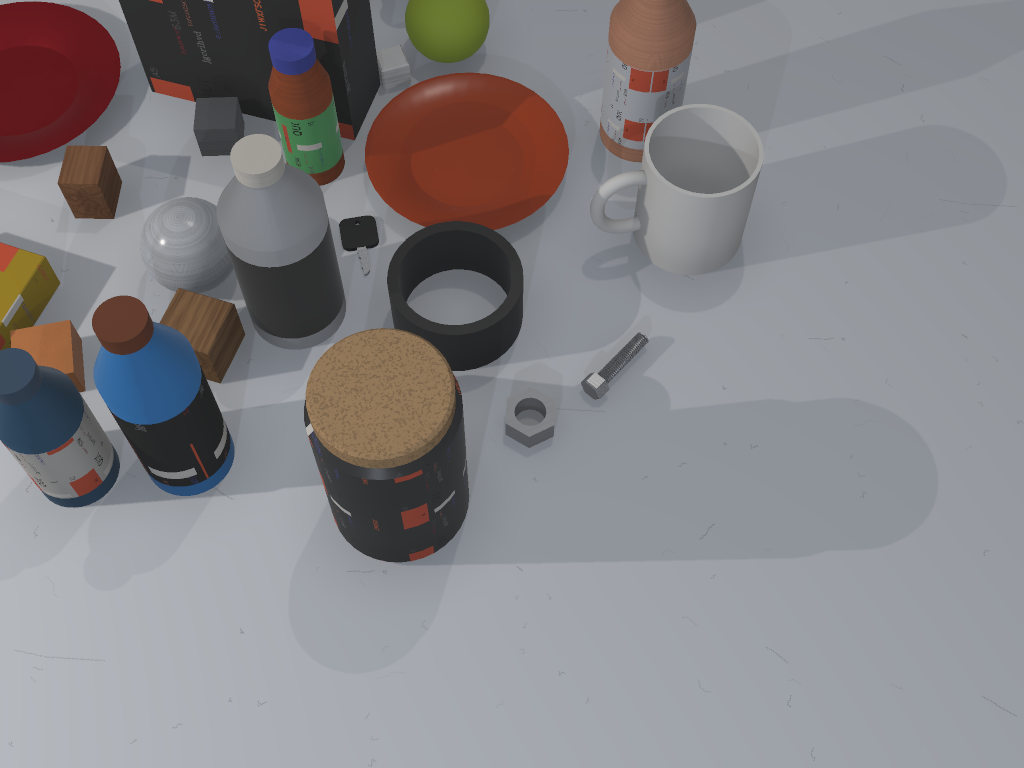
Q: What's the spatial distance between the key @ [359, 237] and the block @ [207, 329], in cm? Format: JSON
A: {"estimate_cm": 14.0}
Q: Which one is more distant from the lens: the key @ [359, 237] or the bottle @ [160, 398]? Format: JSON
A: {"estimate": "key"}
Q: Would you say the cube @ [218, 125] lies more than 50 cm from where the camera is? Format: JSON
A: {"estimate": true}
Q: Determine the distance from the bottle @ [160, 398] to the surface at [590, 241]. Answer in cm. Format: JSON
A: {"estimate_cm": 34.4}
